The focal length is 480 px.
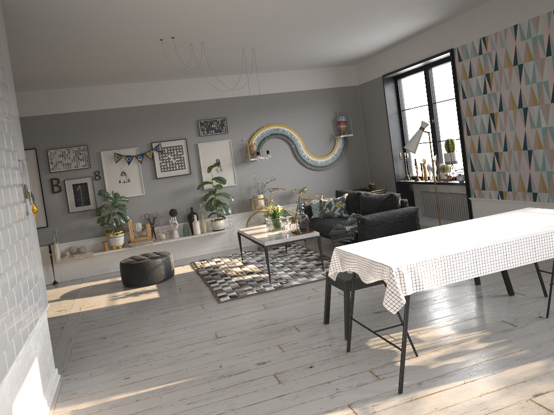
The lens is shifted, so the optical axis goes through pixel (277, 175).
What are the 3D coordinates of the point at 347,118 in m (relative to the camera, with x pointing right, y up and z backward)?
(1.32, 1.07, -9.01)

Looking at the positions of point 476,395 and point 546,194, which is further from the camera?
point 546,194

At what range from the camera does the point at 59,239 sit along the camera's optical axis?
7.51m

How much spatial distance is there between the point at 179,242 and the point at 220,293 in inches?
108

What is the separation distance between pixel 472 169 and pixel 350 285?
135 inches

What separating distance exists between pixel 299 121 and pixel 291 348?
5.48m

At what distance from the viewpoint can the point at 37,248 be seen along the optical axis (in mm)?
3685

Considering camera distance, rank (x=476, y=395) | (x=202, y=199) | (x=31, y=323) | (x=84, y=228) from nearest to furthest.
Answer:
(x=476, y=395)
(x=31, y=323)
(x=84, y=228)
(x=202, y=199)

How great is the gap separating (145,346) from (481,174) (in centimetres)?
461

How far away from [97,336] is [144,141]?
12.8 feet

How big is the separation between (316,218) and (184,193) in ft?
7.39

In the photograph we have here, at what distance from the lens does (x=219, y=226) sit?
7.98m

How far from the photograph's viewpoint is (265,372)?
342cm

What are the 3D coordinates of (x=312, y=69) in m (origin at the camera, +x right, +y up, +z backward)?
(0.65, 1.93, -8.80)

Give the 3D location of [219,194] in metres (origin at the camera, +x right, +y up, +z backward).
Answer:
(-0.95, -0.33, -8.00)

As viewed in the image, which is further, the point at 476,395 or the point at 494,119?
the point at 494,119

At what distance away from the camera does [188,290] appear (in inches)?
234

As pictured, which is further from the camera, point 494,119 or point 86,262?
point 86,262

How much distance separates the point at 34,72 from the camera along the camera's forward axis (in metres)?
6.20

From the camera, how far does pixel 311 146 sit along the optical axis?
28.9 ft

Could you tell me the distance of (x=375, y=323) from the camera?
4056 mm

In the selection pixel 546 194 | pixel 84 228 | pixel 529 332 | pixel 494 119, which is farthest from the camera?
pixel 84 228

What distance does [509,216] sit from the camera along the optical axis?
151 inches
